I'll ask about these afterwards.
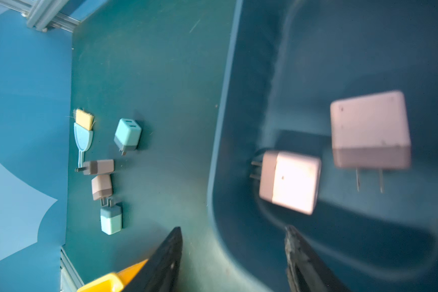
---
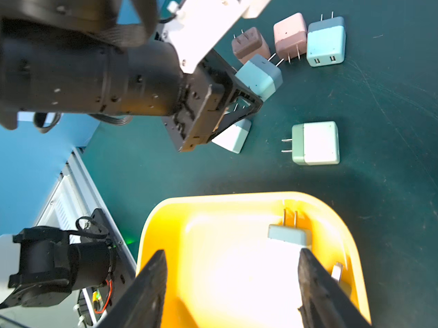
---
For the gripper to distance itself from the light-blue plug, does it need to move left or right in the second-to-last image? Right
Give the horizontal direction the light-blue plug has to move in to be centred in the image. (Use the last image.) Left
